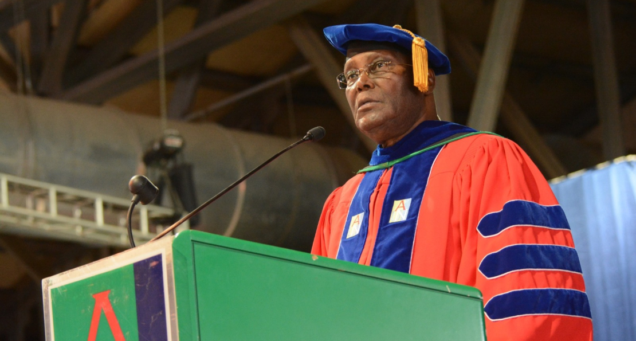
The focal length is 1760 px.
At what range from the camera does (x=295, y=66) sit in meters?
17.1

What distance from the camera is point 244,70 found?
17.3 m

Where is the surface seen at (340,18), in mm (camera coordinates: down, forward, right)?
(-1331, 15367, 198)

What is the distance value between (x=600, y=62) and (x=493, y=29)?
11.5ft

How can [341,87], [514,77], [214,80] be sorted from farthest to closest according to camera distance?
[514,77], [214,80], [341,87]

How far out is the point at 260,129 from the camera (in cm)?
1805

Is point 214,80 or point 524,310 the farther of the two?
point 214,80

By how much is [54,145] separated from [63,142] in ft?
0.35

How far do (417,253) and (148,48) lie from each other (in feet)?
40.1

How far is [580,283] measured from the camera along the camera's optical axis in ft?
10.9

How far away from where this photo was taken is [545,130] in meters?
23.1

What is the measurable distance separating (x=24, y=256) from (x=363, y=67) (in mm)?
11661

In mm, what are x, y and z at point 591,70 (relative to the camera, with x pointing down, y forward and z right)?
(-1190, 21000, 3258)

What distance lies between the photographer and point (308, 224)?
12.8m

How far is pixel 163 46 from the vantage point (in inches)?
549

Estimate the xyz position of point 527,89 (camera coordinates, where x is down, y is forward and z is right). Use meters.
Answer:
(-0.98, 21.36, 2.55)

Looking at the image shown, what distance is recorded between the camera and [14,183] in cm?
988

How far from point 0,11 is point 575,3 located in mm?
7454

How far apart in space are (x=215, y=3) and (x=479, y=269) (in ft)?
35.7

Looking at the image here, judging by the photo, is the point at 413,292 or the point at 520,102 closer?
the point at 413,292

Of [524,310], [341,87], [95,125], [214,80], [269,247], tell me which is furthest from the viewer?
[214,80]

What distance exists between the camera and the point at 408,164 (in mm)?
4031

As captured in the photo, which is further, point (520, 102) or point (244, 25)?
point (520, 102)
